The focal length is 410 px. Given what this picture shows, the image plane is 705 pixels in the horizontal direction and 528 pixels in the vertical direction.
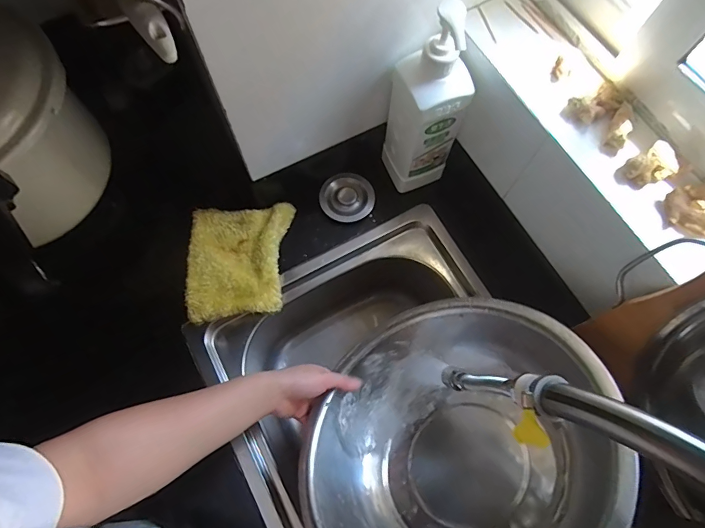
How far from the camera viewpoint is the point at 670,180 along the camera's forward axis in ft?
1.316

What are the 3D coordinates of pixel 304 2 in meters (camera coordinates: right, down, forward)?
(-0.043, -0.232, 0.367)

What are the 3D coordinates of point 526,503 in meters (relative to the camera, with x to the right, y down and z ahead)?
(0.178, 0.244, 0.421)

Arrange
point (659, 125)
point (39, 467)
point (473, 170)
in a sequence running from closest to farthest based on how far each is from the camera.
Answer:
point (39, 467) < point (659, 125) < point (473, 170)

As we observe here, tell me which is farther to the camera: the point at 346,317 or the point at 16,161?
the point at 346,317

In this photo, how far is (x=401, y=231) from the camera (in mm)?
639

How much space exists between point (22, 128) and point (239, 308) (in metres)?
0.310

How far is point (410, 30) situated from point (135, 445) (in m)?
0.508

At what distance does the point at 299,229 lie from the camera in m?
0.635

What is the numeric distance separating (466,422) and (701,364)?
29.5 cm

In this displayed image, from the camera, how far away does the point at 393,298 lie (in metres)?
0.760

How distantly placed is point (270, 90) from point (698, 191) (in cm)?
43.5

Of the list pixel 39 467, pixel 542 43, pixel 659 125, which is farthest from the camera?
pixel 542 43

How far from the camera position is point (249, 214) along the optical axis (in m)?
0.614

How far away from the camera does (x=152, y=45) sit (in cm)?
33.1

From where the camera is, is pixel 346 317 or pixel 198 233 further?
pixel 346 317

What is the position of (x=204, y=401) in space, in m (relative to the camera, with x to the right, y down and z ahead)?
(-0.158, 0.147, 0.442)

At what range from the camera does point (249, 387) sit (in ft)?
1.540

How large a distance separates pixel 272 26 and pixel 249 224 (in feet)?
0.974

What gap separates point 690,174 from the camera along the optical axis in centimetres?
40.0

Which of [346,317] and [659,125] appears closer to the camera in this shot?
[659,125]

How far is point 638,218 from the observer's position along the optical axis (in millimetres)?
405

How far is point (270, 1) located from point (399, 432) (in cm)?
50.0
